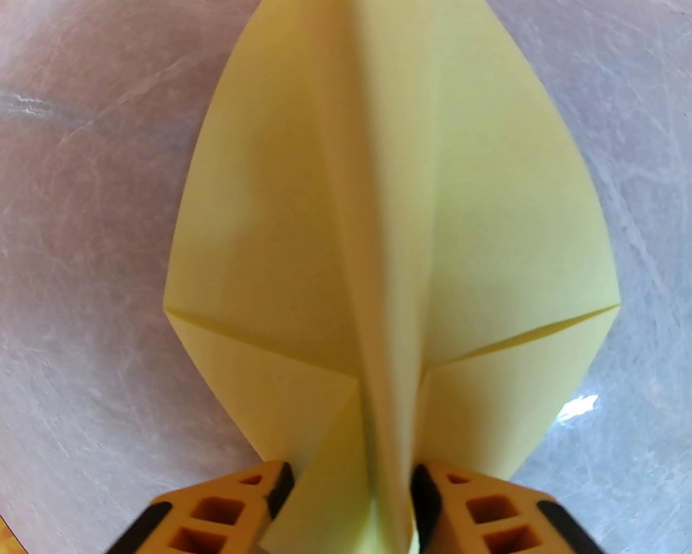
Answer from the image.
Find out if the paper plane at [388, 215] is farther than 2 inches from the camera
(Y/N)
Y
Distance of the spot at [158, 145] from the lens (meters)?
0.081 meters or so.
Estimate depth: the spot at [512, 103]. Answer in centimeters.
Somewhere near 6.9 centimeters.
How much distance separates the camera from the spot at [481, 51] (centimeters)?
The camera is 6.7 centimeters from the spot at [481, 51].
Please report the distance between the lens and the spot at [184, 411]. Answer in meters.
The depth is 0.094 meters.
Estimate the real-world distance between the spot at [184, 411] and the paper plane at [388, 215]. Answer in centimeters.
Best guess: 7.8 centimeters.
